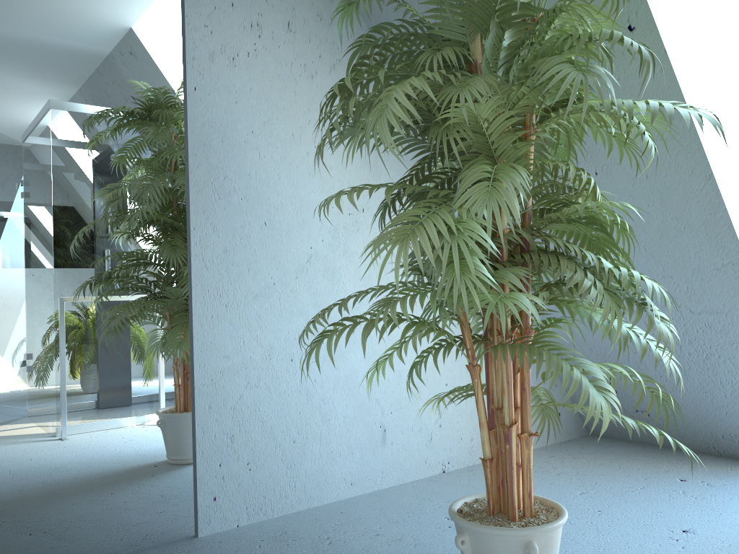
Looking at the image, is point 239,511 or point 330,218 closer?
point 239,511

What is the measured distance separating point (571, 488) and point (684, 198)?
120 cm

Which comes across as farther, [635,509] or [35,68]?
[635,509]

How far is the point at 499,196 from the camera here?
1.27 m

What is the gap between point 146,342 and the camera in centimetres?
211

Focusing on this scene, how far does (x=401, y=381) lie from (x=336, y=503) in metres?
0.57

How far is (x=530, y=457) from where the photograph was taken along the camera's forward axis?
153cm

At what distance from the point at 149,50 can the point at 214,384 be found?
116 centimetres

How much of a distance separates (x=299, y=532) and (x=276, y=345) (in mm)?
658

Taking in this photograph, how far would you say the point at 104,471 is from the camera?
2.01 metres

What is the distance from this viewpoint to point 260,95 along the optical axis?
239cm

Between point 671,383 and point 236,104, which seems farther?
point 671,383

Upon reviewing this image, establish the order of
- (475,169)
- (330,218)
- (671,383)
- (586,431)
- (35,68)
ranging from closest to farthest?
(475,169)
(35,68)
(330,218)
(671,383)
(586,431)

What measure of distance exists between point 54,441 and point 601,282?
5.33 feet

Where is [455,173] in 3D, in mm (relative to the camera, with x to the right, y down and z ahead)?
(206, -247, 1528)

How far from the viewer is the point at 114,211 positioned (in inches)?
81.3

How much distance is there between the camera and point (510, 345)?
4.69 ft

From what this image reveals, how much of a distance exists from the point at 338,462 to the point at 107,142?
1.44 metres

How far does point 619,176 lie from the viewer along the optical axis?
2.38 metres

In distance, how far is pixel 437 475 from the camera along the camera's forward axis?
2807mm

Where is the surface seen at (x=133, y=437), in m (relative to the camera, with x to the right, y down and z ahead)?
(-0.76, 0.52, 2.07)

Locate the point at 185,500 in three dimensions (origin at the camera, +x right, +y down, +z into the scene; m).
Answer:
(-0.62, 0.76, 2.16)

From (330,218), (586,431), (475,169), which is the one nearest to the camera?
(475,169)
